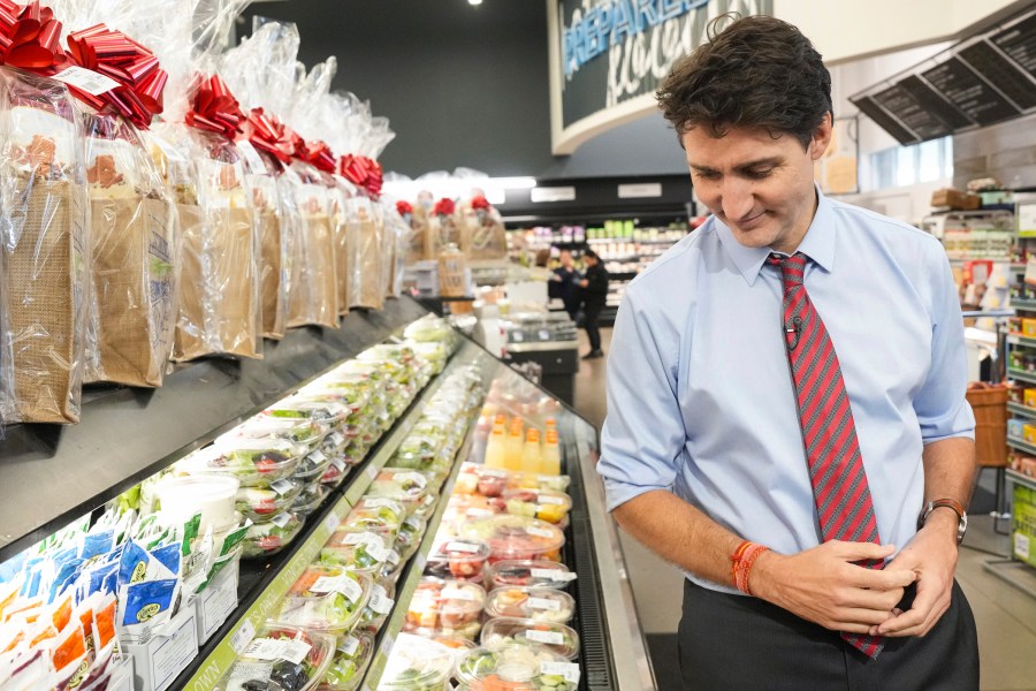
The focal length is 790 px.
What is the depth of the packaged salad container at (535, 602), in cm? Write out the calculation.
Endpoints: (486, 599), (574, 607)
Real size ≈ 26.0 cm
Size in the image = √((574 - 486)² + (607 - 599)²) = 88 px
Depth = focal length · real size / size in the image = 790 · 26.0 / 88 = 233.4 cm
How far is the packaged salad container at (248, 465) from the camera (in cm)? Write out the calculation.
Endpoints: (178, 462), (299, 461)
Real size ≈ 24.6 cm
Size in the image = √((299 - 178)² + (462 - 461)²) = 121 px
Depth = focal length · real size / size in the image = 790 · 24.6 / 121 = 160.6 cm
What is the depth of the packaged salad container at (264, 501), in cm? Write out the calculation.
Endpoints: (236, 502), (301, 489)
Real size ≈ 12.7 cm
Size in the image = √((301 - 236)² + (502 - 489)²) = 66 px
Depth = focal length · real size / size in the image = 790 · 12.7 / 66 = 152.0 cm
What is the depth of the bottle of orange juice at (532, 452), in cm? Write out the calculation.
Endpoints: (533, 427), (530, 472)
Real size ≈ 20.9 cm
Size in the image = √((533 - 530)² + (472 - 427)²) = 45 px
Depth = focal length · real size / size in the image = 790 · 20.9 / 45 = 366.9 cm
